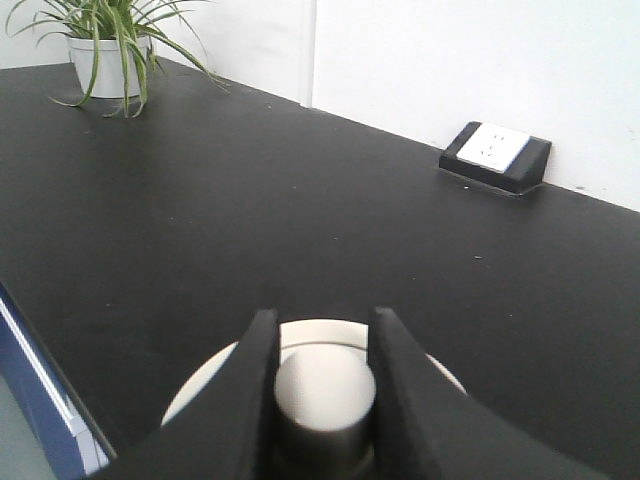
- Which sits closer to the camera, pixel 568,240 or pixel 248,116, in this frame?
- Pixel 568,240 is closer to the camera.
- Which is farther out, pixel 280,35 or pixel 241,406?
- Pixel 280,35, by depth.
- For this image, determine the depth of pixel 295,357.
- Maybe 106 millimetres.
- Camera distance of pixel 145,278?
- About 535 millimetres from the camera.
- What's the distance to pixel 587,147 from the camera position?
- Maybe 766 millimetres.
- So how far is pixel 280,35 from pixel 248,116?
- It's about 254 millimetres.
